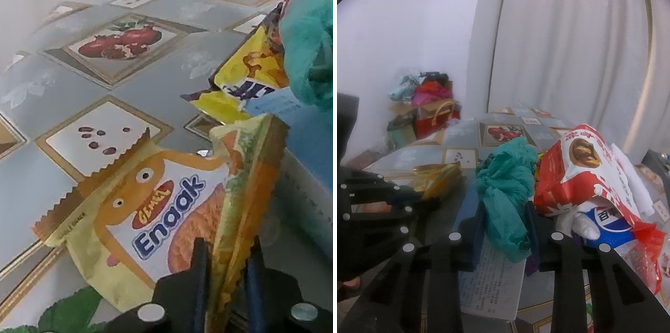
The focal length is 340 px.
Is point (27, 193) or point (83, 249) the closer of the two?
point (83, 249)

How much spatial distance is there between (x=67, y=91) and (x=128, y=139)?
0.301 feet

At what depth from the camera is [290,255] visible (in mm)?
138

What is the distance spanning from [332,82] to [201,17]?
283mm

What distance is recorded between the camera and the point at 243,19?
1.095 ft

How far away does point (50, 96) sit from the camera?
10.30 inches

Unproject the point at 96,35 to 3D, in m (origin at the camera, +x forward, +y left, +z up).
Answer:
(0.347, 0.081, 0.143)

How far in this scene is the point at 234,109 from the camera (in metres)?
0.171

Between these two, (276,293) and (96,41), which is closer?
(276,293)

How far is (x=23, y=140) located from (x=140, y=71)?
111mm

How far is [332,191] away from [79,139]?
0.161 m

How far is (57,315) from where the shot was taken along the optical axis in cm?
13.2

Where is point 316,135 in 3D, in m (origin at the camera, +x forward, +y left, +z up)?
(0.119, -0.057, 0.012)

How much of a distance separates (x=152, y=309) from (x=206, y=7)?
0.372 m

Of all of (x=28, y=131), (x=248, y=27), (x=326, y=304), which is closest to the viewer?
(x=326, y=304)

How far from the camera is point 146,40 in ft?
1.035

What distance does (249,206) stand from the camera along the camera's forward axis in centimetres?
10.2

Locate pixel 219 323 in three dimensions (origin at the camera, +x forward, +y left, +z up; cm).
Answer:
(9.6, -1.5, -4.9)

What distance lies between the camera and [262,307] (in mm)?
77

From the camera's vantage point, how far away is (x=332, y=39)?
0.098 meters

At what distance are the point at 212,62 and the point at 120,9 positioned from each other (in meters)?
0.203

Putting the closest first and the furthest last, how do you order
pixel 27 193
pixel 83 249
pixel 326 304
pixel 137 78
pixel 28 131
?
pixel 326 304
pixel 83 249
pixel 27 193
pixel 28 131
pixel 137 78

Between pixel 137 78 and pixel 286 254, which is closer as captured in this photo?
pixel 286 254
